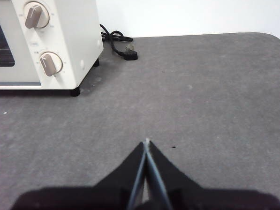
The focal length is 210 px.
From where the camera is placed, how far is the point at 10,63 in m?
0.368

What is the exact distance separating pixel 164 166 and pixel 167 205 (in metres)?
0.023

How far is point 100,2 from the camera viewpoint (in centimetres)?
68.4

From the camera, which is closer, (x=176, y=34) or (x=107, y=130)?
(x=107, y=130)

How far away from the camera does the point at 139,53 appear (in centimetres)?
60.2

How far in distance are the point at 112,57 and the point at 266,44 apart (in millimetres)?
449

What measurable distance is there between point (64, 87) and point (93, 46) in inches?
5.24

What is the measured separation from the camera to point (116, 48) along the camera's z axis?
64.9cm

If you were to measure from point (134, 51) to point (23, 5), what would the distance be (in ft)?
0.994

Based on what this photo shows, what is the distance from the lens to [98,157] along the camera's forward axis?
0.929 ft

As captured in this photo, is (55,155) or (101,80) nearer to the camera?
(55,155)

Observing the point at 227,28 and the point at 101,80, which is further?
the point at 227,28

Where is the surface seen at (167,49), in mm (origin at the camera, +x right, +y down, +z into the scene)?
(80, -162, 617)

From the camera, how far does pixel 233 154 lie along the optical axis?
27.6 centimetres

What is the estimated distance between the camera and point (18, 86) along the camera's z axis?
15.40 inches

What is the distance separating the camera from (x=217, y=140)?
297mm

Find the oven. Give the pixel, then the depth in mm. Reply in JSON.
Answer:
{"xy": [73, 36], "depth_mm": 369}

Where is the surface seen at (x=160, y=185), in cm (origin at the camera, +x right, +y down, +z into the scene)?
(0.8, 3.1, 8.2)
